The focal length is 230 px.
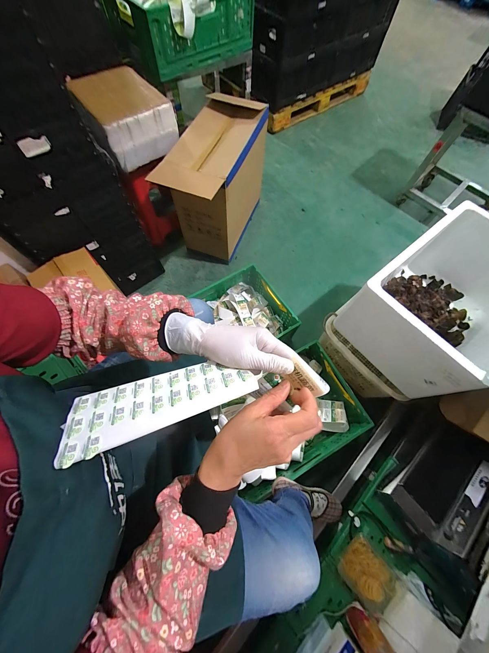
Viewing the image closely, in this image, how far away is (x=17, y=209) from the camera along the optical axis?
72.4 centimetres

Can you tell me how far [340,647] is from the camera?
1.886ft

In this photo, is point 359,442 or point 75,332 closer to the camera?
point 75,332

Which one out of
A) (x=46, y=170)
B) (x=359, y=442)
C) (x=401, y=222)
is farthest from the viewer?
(x=401, y=222)

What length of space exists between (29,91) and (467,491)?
168.7 centimetres

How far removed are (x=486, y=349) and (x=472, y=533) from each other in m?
0.51

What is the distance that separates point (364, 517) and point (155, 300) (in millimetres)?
970

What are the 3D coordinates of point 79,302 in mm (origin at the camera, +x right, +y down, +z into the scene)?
(-218, -32, 307)

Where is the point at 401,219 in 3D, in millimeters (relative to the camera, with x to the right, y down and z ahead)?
(1057, -719, 1563)

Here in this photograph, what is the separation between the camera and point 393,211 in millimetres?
1584

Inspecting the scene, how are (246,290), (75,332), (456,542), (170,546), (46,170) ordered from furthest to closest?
1. (246,290)
2. (46,170)
3. (456,542)
4. (75,332)
5. (170,546)

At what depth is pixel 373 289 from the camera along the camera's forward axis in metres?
0.69

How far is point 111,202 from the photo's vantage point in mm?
905

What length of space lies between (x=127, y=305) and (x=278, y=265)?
1161mm

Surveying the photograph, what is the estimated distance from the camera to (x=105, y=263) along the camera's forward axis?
1034 mm

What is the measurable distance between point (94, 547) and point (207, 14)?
5.813 ft

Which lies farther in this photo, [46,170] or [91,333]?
[46,170]

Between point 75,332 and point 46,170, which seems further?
point 46,170

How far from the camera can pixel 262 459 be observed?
243 mm

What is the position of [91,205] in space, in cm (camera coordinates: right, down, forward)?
(-57.3, -45.0, 86.6)

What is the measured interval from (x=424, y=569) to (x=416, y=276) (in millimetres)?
1044

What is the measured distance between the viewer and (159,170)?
2.931 feet

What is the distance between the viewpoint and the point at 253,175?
1192 millimetres
